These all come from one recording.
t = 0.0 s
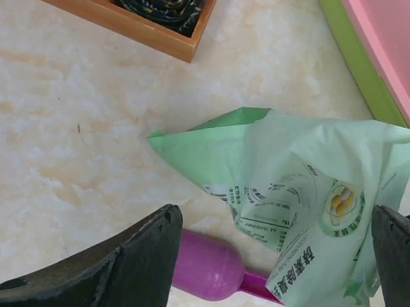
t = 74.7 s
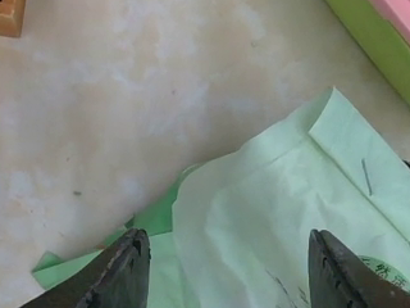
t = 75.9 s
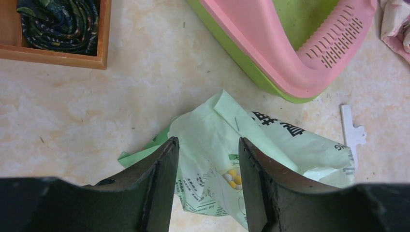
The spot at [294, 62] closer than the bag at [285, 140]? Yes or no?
no
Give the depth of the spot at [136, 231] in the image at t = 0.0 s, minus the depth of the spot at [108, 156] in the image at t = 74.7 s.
-0.228 m
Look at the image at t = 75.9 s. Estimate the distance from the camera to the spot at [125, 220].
0.057 m
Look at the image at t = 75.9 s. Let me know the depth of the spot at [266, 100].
0.409 m
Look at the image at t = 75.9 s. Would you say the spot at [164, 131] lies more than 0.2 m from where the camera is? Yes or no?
yes
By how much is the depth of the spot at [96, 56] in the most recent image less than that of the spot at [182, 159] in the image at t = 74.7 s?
0.087 m
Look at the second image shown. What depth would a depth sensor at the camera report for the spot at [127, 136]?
0.348 m
